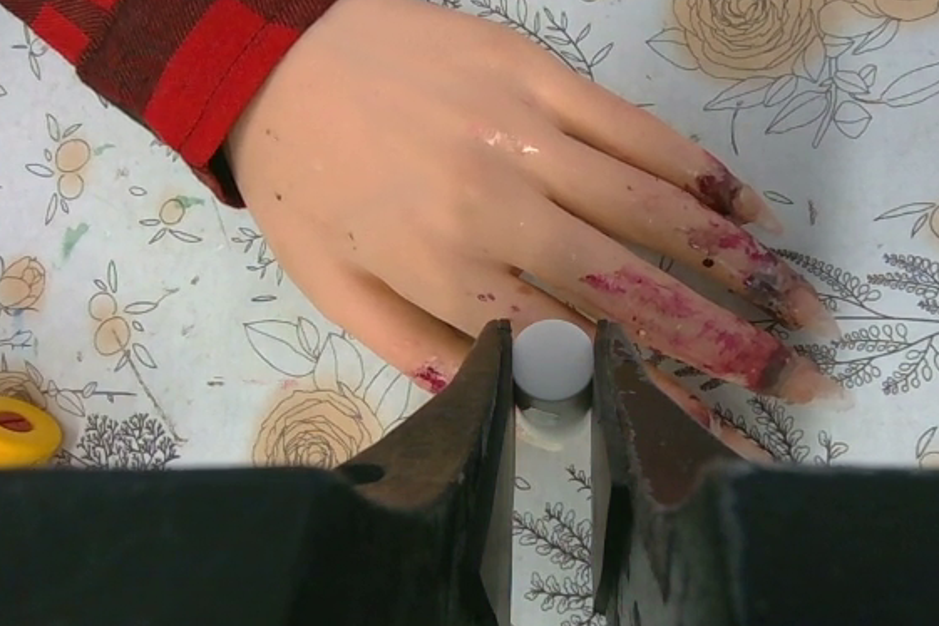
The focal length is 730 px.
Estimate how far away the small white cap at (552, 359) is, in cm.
12.8
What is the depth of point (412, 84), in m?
0.166
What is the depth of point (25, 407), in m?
0.215
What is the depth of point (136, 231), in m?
0.223
